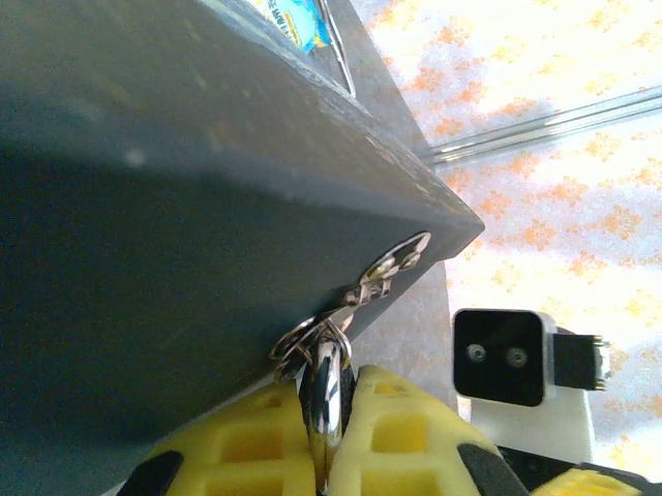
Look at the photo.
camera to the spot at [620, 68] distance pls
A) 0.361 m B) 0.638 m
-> B
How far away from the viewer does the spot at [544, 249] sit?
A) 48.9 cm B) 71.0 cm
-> B
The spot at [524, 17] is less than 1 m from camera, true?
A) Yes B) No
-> A
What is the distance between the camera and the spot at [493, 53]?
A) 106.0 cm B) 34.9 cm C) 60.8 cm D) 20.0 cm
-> C
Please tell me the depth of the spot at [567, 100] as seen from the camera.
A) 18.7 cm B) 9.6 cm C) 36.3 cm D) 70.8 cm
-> D
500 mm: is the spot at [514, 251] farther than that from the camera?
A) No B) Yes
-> B
